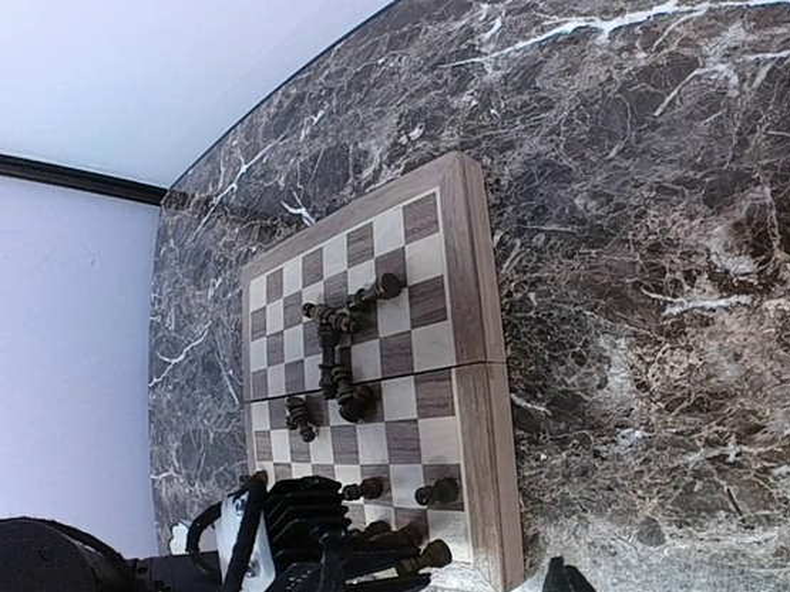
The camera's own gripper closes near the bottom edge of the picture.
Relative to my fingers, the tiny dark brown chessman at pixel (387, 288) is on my left.
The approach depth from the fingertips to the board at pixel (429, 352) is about 0.21 meters.
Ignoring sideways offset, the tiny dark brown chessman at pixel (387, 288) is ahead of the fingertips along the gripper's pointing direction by 0.25 meters.
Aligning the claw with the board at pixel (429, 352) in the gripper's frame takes 0.01 meters to the left and 0.05 meters down.
